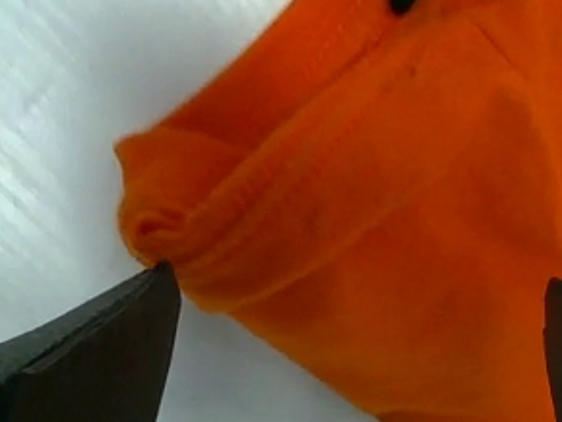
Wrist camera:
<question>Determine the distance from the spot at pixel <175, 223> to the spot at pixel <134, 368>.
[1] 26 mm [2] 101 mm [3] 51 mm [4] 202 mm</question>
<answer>3</answer>
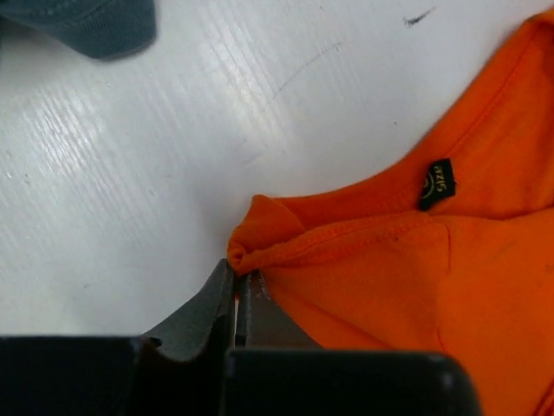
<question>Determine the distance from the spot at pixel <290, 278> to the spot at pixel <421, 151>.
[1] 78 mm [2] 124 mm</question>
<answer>1</answer>
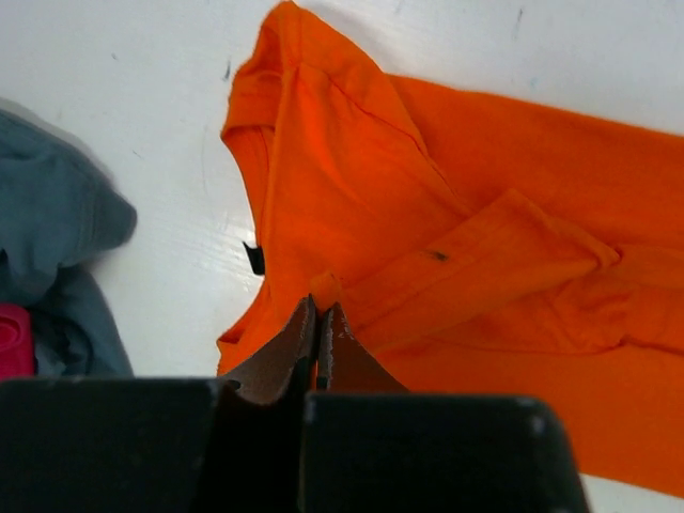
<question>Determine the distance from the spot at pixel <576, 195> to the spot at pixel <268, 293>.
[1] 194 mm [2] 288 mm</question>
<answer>1</answer>
